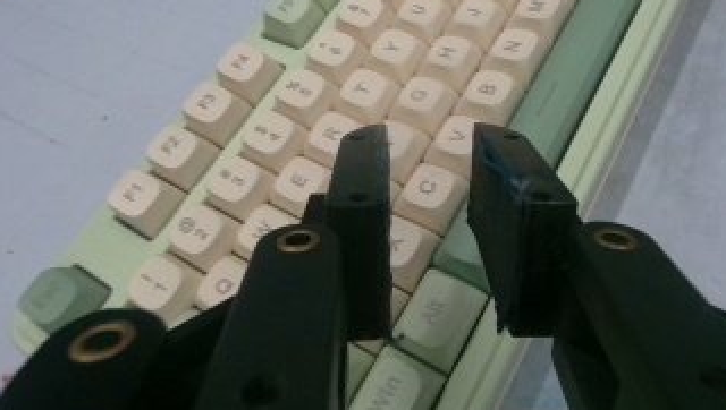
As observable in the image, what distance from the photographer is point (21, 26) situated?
0.312m

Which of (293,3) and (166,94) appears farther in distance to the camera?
(166,94)

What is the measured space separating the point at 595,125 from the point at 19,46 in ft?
1.053

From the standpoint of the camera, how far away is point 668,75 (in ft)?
0.540

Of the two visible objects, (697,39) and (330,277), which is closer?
(330,277)

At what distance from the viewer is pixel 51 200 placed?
9.08 inches

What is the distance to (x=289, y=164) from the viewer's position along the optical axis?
0.156m

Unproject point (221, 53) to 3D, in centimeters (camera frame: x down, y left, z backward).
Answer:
(-7.4, 6.8, -24.5)

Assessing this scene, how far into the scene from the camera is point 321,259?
0.074m

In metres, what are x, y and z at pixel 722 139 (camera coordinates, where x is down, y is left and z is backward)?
(-0.021, -0.116, -0.148)

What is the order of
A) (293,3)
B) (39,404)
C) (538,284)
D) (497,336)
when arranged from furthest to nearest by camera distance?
(293,3) > (497,336) > (538,284) > (39,404)

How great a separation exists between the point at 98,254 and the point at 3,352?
0.072 meters

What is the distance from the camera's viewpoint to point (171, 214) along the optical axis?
0.164 m

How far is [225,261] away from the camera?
0.481 feet

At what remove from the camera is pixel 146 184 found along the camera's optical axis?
0.162 metres

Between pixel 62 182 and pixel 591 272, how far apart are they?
0.777ft

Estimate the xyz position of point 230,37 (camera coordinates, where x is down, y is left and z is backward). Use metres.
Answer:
(-0.083, 0.065, -0.248)

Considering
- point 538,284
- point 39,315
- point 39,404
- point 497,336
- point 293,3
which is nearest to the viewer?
point 39,404

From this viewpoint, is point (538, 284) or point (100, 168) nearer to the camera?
point (538, 284)

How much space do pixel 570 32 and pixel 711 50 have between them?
0.058m

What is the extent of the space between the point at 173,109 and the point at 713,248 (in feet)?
0.727

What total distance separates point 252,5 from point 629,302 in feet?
0.797

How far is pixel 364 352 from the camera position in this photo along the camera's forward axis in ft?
0.421
